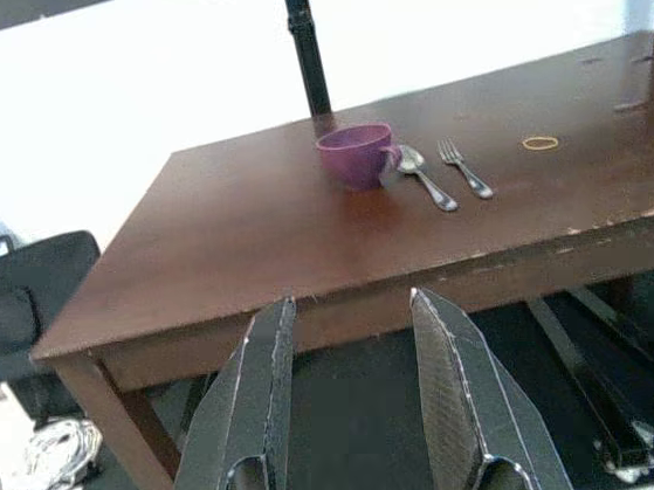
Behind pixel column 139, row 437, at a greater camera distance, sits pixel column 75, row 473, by 24.3 in.
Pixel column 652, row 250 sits 18.0 in from the camera.
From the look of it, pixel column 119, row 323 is 19.4 in from the camera.
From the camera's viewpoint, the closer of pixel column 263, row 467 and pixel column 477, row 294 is pixel column 263, row 467.
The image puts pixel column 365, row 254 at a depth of 19.3 in.
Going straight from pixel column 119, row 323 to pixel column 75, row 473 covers 34.3 in.
